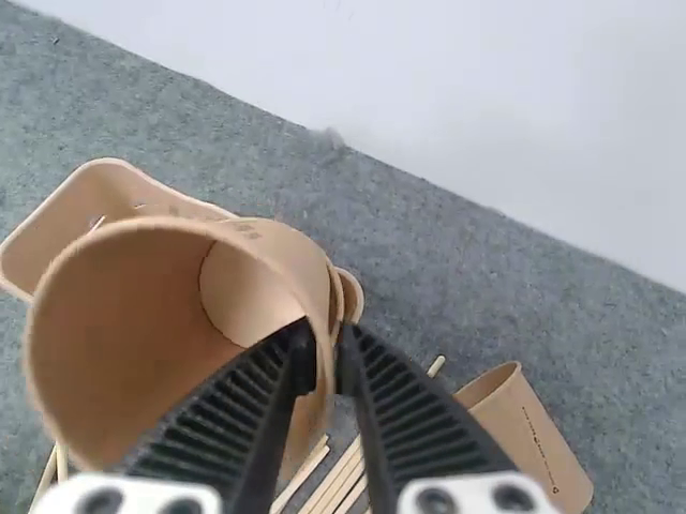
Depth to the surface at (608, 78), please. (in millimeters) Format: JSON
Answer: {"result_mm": 311}
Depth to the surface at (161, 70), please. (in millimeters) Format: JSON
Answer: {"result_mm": 468}
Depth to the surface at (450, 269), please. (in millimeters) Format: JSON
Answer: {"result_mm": 410}
